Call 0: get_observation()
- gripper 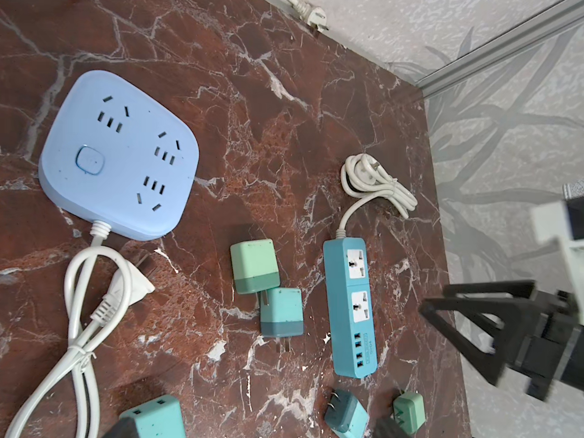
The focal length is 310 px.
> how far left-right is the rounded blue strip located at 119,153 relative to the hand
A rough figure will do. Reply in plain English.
Should be 95 millimetres to the left.
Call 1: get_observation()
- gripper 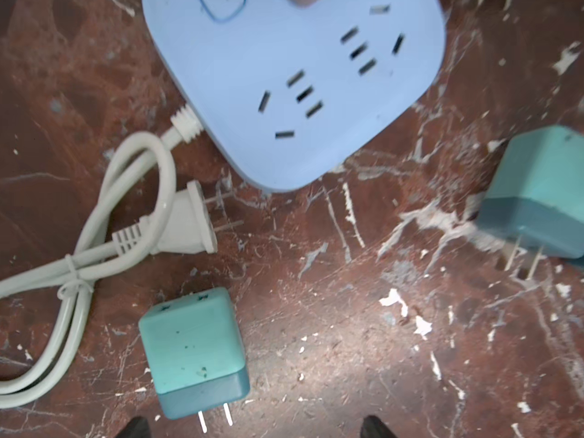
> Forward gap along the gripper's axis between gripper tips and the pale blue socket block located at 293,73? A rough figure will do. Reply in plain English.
73 millimetres or so.
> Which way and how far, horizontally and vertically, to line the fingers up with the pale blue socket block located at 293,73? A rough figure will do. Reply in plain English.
Translate 16 millimetres to the right and 95 millimetres up.
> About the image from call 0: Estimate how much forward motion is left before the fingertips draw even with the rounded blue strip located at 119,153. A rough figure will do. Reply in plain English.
It's 169 millimetres.
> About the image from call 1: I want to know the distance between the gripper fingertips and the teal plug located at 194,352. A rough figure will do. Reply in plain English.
About 50 millimetres.
